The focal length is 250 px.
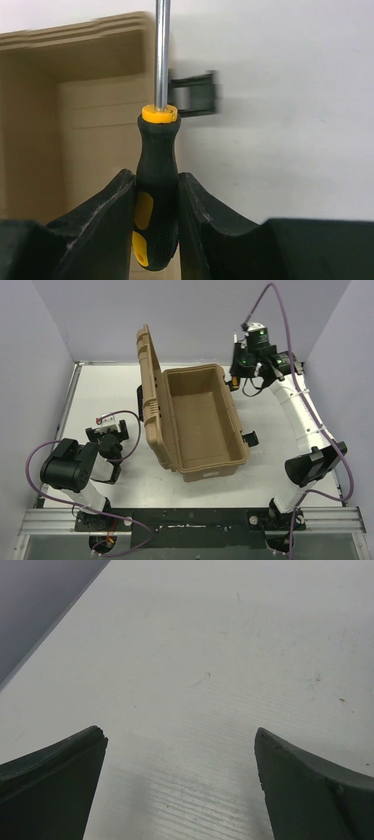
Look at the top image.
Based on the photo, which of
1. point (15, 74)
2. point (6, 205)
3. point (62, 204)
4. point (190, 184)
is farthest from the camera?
point (62, 204)

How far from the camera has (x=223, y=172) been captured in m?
0.448

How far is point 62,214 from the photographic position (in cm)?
42.3

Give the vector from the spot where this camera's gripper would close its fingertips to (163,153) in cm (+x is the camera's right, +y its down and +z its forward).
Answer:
(0.8, -1.2, -3.0)

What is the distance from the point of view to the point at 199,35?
0.454 metres

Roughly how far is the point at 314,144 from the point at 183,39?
0.948 ft

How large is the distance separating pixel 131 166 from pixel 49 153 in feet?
0.459

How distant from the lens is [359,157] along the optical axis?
440 mm

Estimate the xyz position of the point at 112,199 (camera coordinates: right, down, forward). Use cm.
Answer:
(-2.7, 2.1, 8.9)

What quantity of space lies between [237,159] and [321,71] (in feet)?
0.661

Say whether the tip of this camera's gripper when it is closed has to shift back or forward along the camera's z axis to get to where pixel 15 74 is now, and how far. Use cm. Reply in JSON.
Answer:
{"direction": "forward", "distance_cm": 17.8}

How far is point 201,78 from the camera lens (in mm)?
317

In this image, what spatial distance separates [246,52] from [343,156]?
23.6 centimetres

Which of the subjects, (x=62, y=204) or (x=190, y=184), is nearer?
(x=190, y=184)

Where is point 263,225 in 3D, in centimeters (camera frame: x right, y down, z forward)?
(1.0, 1.2, 3.5)

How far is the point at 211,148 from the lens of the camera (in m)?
0.450

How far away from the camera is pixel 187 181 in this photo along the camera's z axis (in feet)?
0.363

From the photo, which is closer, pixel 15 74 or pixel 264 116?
pixel 15 74

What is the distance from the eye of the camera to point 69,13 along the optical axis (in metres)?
0.463

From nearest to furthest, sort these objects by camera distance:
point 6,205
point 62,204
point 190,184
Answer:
point 190,184 < point 6,205 < point 62,204

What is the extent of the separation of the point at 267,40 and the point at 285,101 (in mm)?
111

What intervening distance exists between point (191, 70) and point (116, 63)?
0.443 ft

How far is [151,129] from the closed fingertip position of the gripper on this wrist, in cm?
4.3

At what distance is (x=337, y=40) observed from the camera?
17.46 inches

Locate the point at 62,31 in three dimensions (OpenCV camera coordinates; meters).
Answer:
(-0.147, -0.129, 0.285)

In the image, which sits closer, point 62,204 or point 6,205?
point 6,205

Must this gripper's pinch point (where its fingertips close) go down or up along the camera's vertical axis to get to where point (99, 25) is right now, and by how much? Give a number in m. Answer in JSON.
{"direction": "up", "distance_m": 0.151}
